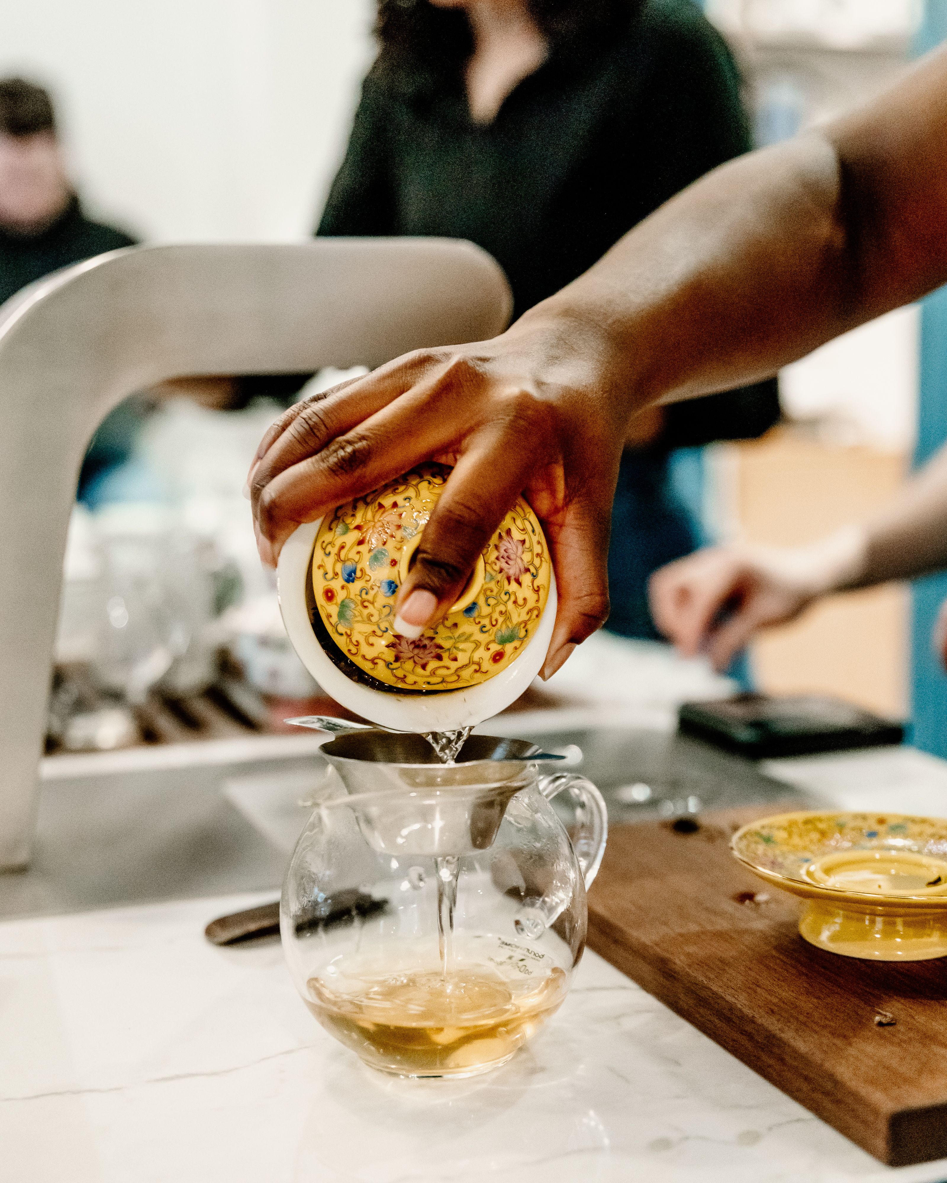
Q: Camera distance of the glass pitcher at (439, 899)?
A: About 64.6 cm
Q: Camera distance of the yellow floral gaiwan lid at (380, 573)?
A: About 63.0 cm
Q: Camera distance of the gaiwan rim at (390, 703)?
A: About 65.3 cm
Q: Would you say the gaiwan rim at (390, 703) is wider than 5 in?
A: No
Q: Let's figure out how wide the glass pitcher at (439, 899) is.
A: About 10.3 cm
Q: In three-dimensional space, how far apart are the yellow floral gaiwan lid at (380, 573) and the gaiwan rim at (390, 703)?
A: About 5.0 cm
